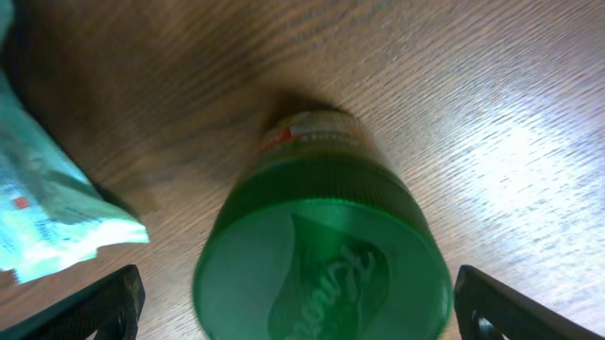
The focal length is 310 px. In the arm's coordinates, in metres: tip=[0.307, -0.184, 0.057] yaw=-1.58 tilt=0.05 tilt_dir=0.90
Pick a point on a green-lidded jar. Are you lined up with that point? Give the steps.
Green-lidded jar: pixel (322, 269)
Where the gripper would land: (299, 281)
Offset right in the picture ≈ 0.006 m
Offset up in the picture ≈ 0.019 m
Picture right, in the arm's axes = (cos(yaw), sin(yaw)) = (cos(-1.58), sin(-1.58)) = (-0.009, -1.000)
Picture up, in the arm's axes = (-sin(yaw), cos(yaw)) = (1.000, -0.009)
Move = offset right · picture right + offset up · picture up = 0.006 · (-0.009, -1.000) + 0.019 · (1.000, -0.009) = (0.019, -0.006) m
Goal = tip + move = (0.307, -0.184) + (0.019, -0.006) = (0.326, -0.190) m
Distance to move = √(0.019² + (-0.006)²) = 0.01992 m
Lined up (within 0.02 m)? 0.01992 < 0.02, so yes
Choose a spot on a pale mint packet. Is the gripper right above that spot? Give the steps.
Pale mint packet: pixel (60, 222)
Where the gripper would land: (299, 281)
Offset right in the picture ≈ -0.109 m
Offset up in the picture ≈ -0.006 m, after correcting for the viewing angle (in raw pixels, the point is above the landing spot)
Picture right, in the arm's axes = (cos(yaw), sin(yaw)) = (cos(-1.58), sin(-1.58)) = (-0.009, -1.000)
Picture up, in the arm's axes = (-sin(yaw), cos(yaw)) = (1.000, -0.009)
Move = offset right · picture right + offset up · picture up = -0.109 · (-0.009, -1.000) + (-0.006) · (1.000, -0.009) = (-0.005, 0.109) m
Goal = tip + move = (0.307, -0.184) + (-0.005, 0.109) = (0.302, -0.075) m
Distance to move = √((-0.005)² + 0.109²) = 0.109 m
Lined up (within 0.02 m)? 0.109 ≥ 0.02, so no
